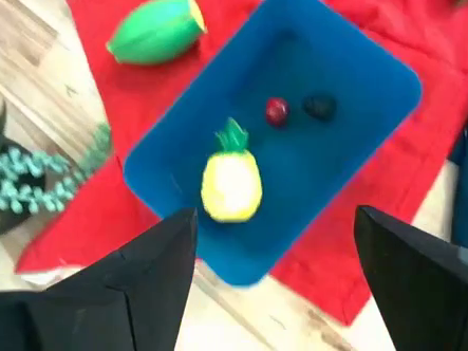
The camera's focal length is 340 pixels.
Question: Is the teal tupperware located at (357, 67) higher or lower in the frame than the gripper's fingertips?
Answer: higher

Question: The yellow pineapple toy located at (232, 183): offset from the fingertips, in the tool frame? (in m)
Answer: 0.02 metres to the left, 0.05 metres down and 0.13 metres forward

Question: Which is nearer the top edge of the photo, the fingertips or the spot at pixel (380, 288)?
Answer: the fingertips

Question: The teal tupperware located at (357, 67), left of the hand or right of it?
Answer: right

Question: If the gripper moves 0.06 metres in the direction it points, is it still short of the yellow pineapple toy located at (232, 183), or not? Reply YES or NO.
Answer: YES

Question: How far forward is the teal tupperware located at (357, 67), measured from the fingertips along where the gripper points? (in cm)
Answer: 18 centimetres

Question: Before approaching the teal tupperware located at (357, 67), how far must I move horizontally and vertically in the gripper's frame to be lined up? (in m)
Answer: 0.07 metres to the right and 0.03 metres up

